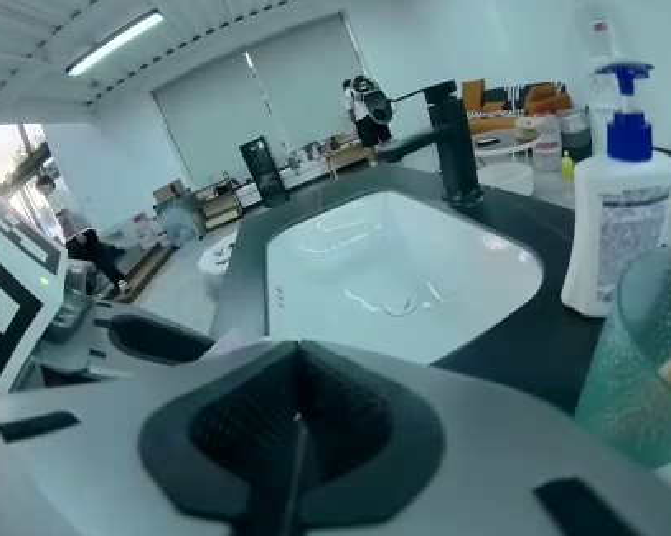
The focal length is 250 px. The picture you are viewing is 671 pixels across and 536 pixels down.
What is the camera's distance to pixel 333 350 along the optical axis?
100mm

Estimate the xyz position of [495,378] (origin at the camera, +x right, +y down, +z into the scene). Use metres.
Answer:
(0.106, 0.076, 0.152)

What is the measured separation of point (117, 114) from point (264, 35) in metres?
2.641

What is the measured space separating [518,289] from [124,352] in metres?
0.336

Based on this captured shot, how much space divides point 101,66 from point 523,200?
4.130m

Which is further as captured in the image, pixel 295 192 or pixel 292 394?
pixel 295 192

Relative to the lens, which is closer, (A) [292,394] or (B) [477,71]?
(A) [292,394]

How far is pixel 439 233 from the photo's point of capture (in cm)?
38.0

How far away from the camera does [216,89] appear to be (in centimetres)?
278.2

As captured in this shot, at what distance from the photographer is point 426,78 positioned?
10.127 ft

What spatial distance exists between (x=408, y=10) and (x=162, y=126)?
418.4cm

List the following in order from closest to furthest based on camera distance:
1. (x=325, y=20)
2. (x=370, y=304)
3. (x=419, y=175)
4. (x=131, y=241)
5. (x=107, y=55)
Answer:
1. (x=370, y=304)
2. (x=419, y=175)
3. (x=107, y=55)
4. (x=325, y=20)
5. (x=131, y=241)

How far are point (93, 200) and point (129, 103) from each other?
1.835 meters

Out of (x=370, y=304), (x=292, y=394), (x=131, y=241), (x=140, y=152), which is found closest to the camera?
(x=292, y=394)

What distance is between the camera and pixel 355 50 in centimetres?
288.0

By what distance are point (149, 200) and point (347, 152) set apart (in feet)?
10.822

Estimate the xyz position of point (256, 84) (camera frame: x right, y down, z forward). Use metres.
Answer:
(-1.116, -2.665, 2.886)

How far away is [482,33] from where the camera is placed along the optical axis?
1898mm

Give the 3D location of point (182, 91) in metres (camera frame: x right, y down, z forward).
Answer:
(-2.257, -2.576, 2.658)

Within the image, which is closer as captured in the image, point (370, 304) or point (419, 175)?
point (370, 304)

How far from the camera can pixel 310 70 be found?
2931 millimetres

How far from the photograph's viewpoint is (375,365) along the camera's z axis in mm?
88

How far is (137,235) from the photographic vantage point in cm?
322.6
